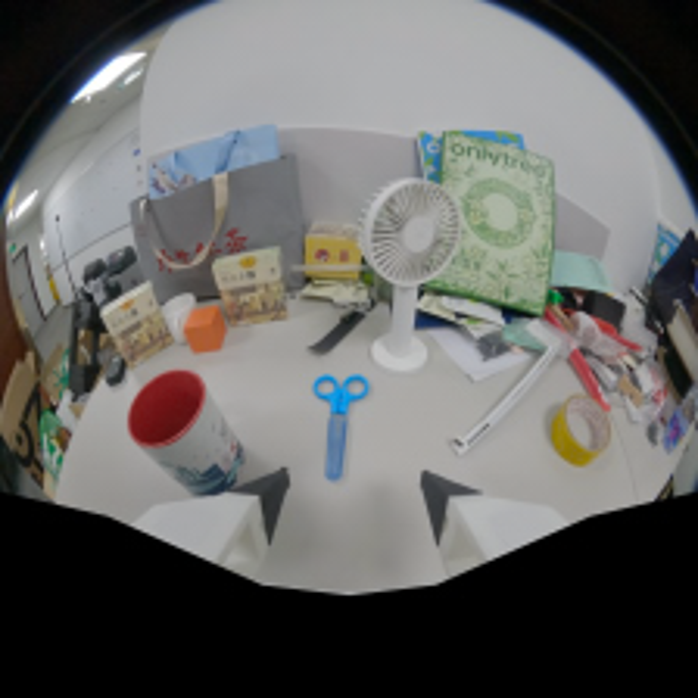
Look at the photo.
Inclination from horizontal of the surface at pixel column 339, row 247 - 86 deg
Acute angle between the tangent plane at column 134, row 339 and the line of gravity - 2 deg
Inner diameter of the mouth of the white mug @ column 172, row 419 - 8 cm
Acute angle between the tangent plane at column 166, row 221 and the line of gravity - 9 deg
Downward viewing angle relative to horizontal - 40 deg
